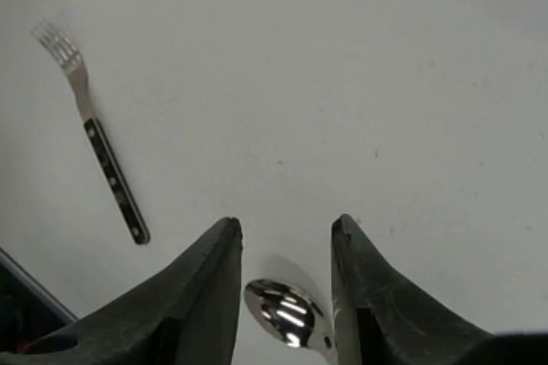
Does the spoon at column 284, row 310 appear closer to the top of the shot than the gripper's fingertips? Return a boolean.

False

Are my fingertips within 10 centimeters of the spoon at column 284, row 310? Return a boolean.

False

